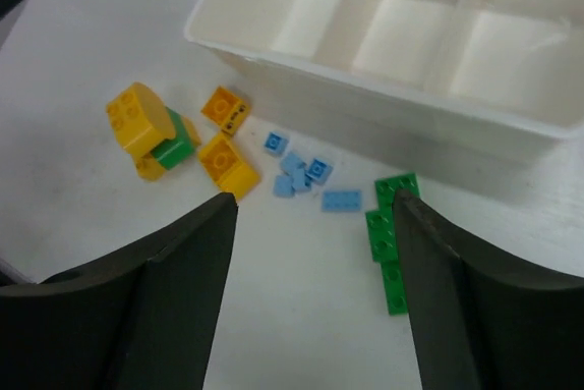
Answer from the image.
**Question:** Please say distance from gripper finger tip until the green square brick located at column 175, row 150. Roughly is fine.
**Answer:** The gap between the jaw tips and the green square brick located at column 175, row 150 is about 24 cm.

